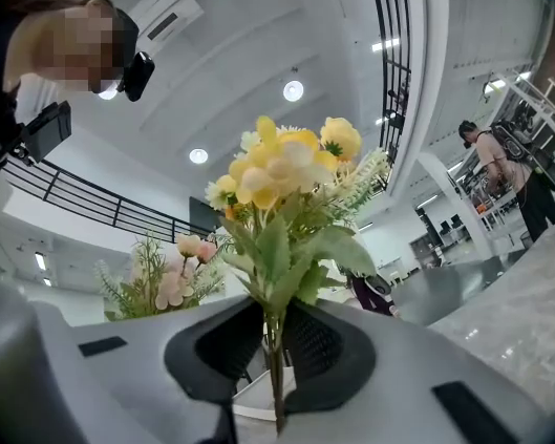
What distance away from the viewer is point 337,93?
4111mm

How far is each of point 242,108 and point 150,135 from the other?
293.1 centimetres

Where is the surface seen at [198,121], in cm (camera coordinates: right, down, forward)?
(-233.0, -295.8, 388.6)

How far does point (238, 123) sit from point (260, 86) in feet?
4.328

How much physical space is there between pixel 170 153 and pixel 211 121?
1784 millimetres

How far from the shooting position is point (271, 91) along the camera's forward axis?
3.765 m

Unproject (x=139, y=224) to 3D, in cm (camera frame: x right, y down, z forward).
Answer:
(-328.1, 8.5, 305.8)

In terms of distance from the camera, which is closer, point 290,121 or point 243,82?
point 243,82

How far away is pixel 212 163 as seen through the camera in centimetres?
538.8

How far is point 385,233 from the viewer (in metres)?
4.608

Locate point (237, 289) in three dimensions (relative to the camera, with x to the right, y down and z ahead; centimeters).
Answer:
(-98.7, 168.1, 375.5)

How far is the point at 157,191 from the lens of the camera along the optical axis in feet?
12.914

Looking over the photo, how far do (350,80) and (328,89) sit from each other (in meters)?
0.815

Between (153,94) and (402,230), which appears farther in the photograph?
(402,230)

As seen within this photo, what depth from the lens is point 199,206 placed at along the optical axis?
540.3cm

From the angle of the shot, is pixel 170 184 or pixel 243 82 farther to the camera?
pixel 170 184

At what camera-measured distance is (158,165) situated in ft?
14.185

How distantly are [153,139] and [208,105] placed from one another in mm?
1989

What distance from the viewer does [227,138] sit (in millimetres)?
4739

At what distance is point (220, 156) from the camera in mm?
5293

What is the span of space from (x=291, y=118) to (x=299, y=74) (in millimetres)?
1459
